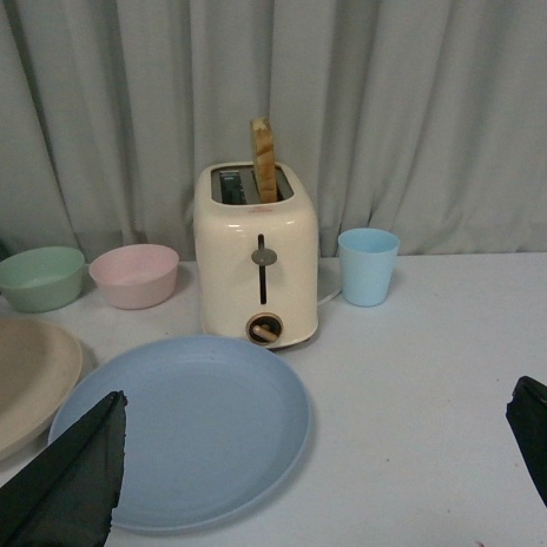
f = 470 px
[INFO] breadth of the cream toaster at x=256, y=248: 0.127m.
[INFO] the cream toaster at x=256, y=248 longest visible dimension: 0.181m.
